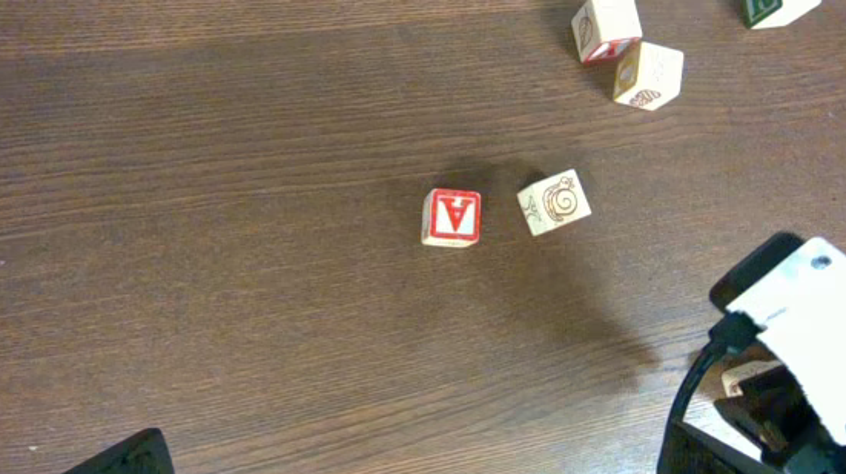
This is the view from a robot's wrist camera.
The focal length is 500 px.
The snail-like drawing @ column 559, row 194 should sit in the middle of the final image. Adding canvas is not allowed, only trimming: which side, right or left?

left

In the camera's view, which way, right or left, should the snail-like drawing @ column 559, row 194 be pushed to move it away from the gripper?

right

